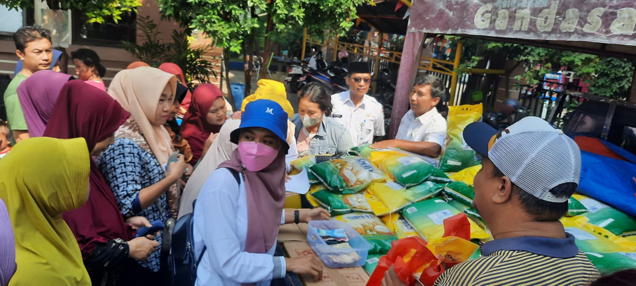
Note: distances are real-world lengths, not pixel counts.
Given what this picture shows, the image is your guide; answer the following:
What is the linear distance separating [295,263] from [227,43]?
180 inches

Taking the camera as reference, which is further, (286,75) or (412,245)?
(286,75)

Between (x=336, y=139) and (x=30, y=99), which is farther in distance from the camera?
(x=336, y=139)

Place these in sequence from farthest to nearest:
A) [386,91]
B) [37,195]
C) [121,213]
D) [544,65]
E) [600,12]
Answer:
[386,91] → [544,65] → [600,12] → [121,213] → [37,195]

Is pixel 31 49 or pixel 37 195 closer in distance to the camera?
pixel 37 195

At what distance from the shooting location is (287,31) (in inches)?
261

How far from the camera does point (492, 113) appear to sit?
289 inches

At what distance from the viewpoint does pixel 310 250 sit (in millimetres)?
2148

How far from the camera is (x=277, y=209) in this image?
6.55 ft

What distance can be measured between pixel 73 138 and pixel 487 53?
9.35 metres

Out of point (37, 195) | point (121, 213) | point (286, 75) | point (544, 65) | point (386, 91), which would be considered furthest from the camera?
point (286, 75)

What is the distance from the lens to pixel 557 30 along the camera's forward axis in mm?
2869

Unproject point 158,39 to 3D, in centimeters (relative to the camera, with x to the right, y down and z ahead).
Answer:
(-323, -210, 868)

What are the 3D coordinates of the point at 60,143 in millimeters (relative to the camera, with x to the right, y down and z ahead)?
(-978, 1, 1631)

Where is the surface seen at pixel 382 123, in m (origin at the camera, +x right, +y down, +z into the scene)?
(0.71, -0.22, 4.75)

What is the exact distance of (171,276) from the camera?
254 cm

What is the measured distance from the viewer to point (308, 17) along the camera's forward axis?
6152 mm

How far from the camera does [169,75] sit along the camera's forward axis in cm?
281

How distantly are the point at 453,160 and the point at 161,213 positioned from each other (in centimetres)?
202

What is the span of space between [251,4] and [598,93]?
20.9 ft

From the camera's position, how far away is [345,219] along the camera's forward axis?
2.52 metres

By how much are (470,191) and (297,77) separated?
35.3 ft

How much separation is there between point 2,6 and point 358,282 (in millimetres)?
9182
